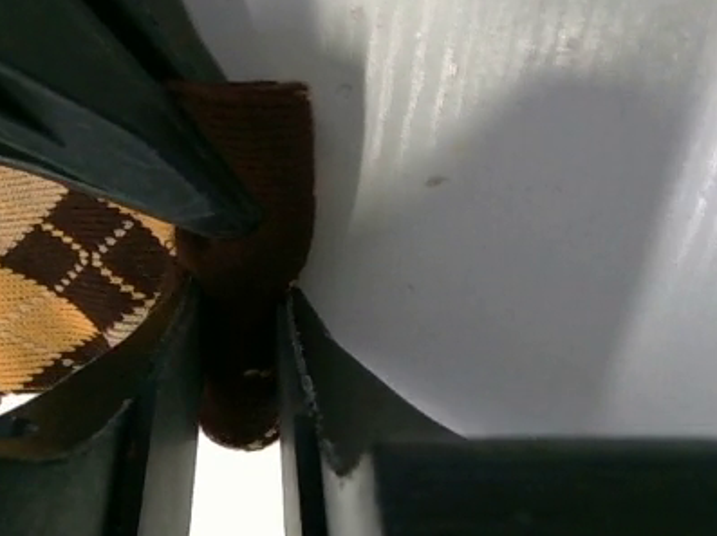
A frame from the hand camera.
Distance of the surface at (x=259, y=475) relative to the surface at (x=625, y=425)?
About 8.6 cm
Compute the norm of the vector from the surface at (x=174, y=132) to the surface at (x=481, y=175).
About 5.4 cm
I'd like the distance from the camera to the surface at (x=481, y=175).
About 12.6 cm
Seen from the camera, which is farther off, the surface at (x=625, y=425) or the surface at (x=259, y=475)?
The surface at (x=259, y=475)
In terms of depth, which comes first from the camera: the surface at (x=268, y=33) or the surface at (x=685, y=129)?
The surface at (x=685, y=129)
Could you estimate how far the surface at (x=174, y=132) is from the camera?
About 10.9 cm
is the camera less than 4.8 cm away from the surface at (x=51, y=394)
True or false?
False
